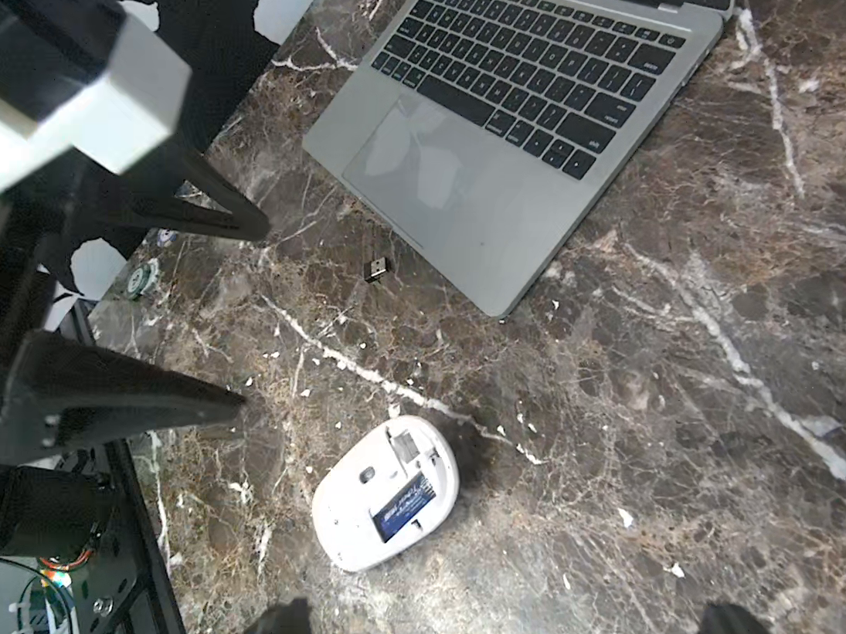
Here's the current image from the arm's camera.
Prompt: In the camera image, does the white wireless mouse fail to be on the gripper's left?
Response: no

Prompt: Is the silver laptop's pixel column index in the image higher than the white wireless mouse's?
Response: yes

